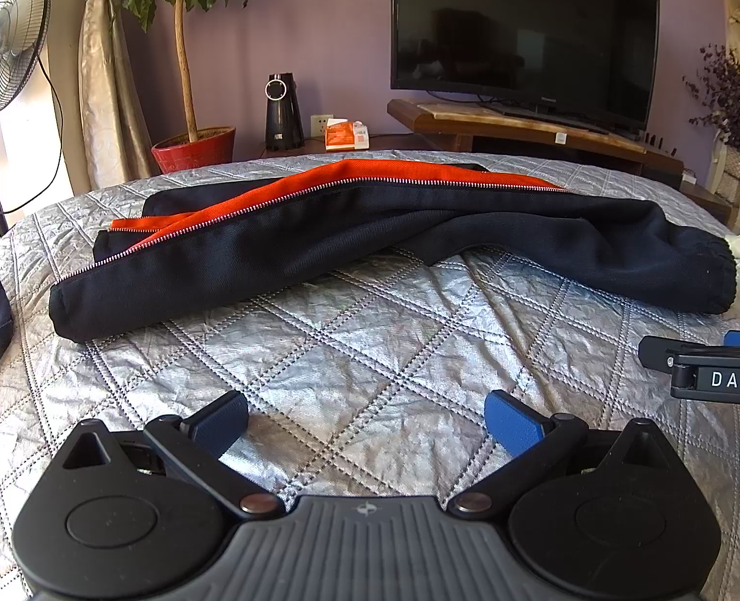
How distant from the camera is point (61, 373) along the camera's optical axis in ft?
0.46

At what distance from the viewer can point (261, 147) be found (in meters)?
0.97

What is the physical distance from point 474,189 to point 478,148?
74.4 centimetres

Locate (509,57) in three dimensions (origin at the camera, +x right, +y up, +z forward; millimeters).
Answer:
(390, 683, 792)

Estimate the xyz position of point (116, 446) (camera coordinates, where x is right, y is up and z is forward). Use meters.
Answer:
(-0.062, -0.035, 0.068)

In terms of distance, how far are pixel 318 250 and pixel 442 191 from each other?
0.08 metres

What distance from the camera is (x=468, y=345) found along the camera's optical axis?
0.17 metres

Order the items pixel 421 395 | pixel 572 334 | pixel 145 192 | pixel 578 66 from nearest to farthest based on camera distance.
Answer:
pixel 421 395
pixel 572 334
pixel 145 192
pixel 578 66

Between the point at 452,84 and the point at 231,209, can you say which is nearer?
the point at 231,209

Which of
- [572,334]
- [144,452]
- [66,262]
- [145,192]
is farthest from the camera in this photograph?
[145,192]

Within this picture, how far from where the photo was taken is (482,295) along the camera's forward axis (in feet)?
0.63

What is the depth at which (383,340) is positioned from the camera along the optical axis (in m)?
0.17

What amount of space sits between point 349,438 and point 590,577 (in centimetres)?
10.1

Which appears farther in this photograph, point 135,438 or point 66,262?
point 66,262

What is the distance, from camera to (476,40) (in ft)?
2.50

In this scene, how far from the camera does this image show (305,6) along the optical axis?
2.777 feet

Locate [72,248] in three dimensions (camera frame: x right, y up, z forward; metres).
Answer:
(-0.283, 0.052, 0.256)

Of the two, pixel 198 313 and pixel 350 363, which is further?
pixel 198 313

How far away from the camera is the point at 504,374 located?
14.9 centimetres

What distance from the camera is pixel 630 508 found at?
4.6cm

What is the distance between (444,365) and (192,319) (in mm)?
131

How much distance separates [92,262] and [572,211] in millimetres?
365

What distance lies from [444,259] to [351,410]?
0.12m
